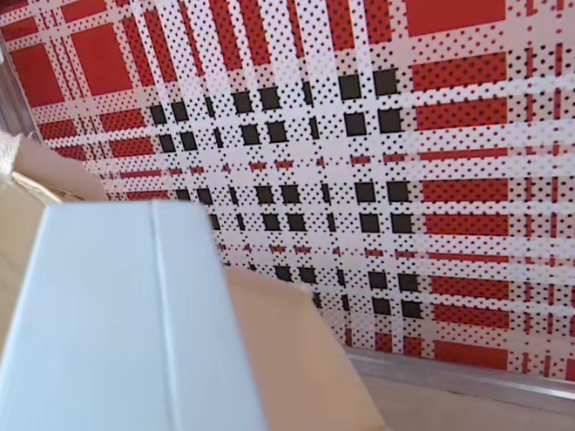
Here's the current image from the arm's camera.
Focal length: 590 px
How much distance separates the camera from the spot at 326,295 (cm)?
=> 72.6 cm
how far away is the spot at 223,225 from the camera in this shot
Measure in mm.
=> 734 mm
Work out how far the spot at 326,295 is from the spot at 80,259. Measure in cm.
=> 65.6 cm
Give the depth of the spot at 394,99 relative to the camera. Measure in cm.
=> 58.7 cm
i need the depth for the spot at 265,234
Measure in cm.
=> 71.8 cm
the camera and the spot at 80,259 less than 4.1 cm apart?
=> no
